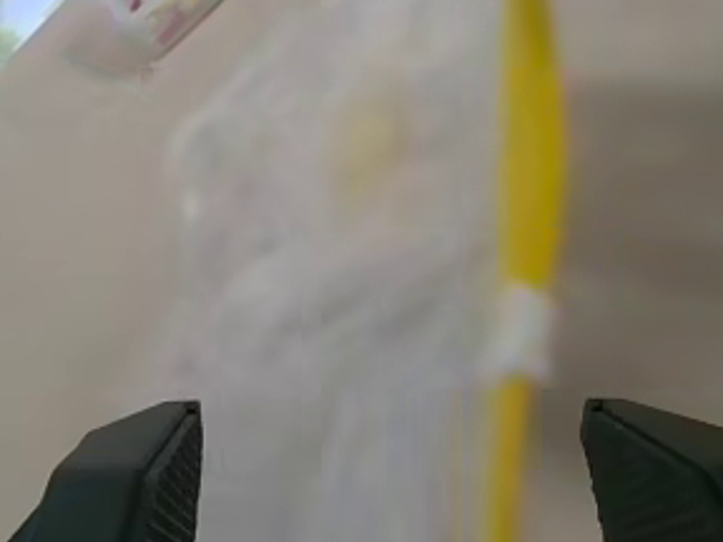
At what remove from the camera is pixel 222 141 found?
1.059 ft

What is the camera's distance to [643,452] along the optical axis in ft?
0.290

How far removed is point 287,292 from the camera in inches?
9.70

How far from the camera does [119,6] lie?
0.512m
